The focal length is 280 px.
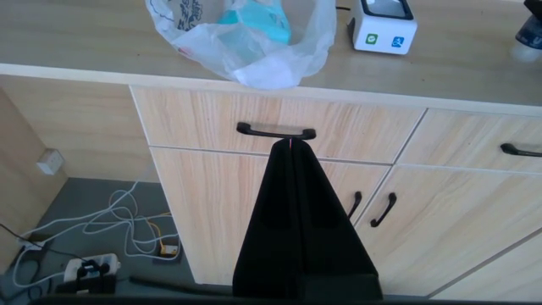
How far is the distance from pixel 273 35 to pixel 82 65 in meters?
0.26

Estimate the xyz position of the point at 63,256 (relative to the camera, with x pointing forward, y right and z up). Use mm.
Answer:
(1163, -882, -402)

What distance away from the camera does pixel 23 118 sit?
109.8 centimetres

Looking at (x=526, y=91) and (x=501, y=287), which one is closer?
(x=526, y=91)

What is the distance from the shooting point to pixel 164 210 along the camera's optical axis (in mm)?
1315

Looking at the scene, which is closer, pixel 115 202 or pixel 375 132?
pixel 375 132

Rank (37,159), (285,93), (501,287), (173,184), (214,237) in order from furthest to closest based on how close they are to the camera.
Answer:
1. (37,159)
2. (501,287)
3. (214,237)
4. (173,184)
5. (285,93)

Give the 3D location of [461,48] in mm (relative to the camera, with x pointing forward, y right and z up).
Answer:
(461, 308, 184)

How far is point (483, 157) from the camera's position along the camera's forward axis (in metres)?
0.46

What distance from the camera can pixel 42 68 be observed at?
0.36 m

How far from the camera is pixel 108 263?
1133 millimetres

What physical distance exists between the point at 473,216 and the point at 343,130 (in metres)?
0.41

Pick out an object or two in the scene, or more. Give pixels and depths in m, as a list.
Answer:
- drawer handle (271, 135): 0.452 m

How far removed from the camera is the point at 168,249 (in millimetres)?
1208

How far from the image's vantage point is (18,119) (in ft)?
3.53

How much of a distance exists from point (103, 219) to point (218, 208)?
0.94 metres

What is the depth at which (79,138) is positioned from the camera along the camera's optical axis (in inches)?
46.70

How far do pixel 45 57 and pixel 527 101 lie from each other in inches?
26.23
